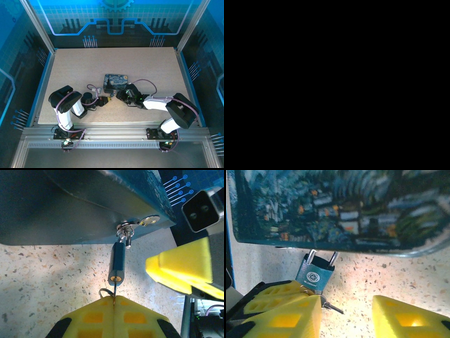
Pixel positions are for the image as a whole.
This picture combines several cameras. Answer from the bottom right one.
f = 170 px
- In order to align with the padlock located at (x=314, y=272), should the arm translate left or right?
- Left!
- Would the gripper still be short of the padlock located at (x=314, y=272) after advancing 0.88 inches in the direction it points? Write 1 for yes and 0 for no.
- 1
